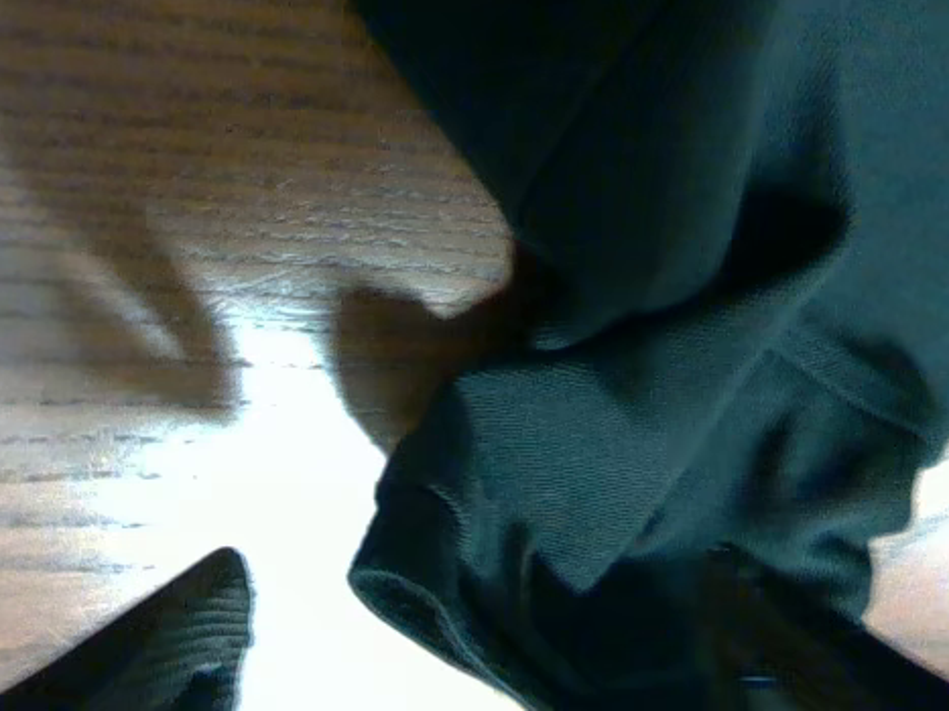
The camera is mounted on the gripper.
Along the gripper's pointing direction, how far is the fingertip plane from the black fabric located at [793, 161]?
roughly 5.1 centimetres

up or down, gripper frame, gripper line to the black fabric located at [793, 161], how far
up: 5.0 centimetres

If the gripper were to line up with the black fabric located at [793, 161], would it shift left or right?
right

